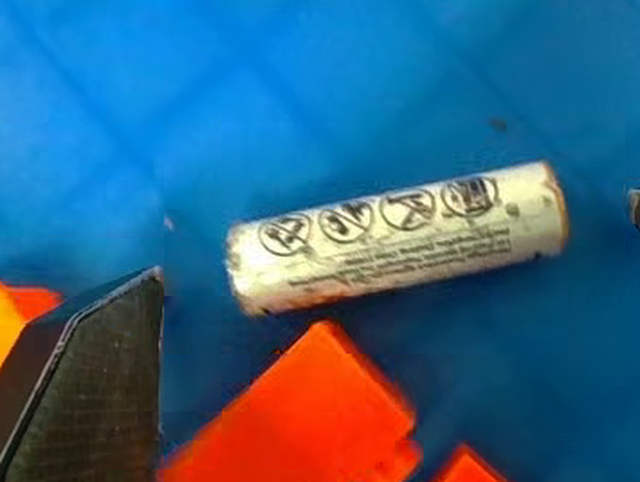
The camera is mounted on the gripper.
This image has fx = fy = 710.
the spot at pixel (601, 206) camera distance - 11.4 centimetres.
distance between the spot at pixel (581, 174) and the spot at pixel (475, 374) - 3.7 centimetres.
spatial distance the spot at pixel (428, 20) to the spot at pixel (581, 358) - 6.0 centimetres.
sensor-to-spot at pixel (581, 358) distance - 11.1 centimetres.
